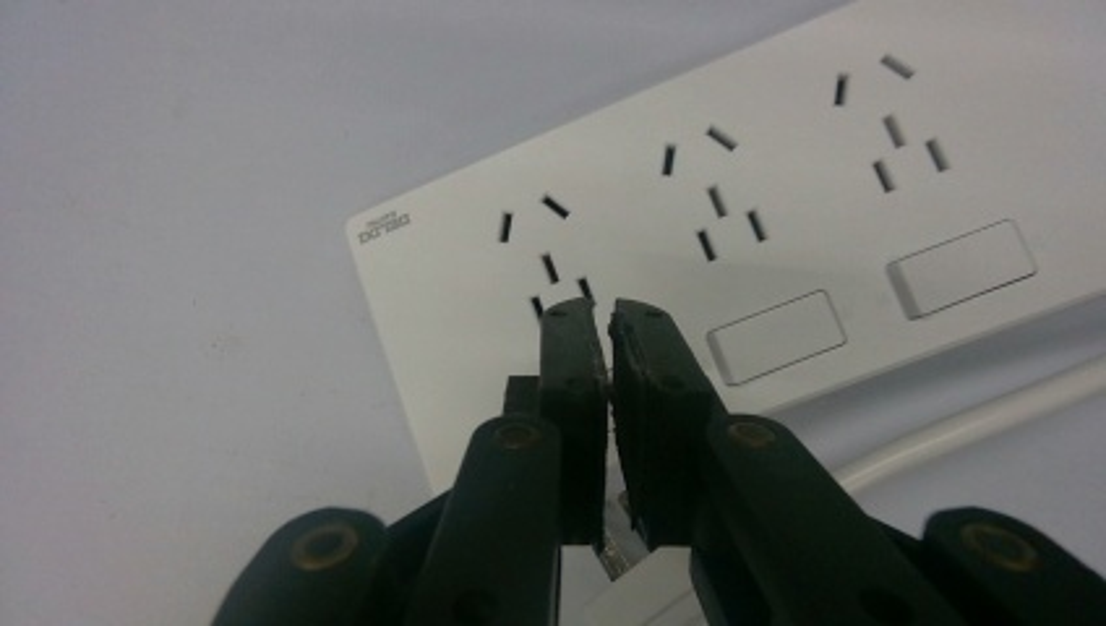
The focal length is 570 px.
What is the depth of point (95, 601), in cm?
18.1
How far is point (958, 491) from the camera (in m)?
0.148
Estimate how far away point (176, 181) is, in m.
0.189
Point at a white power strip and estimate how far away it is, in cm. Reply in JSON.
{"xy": [838, 194], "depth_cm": 13.3}
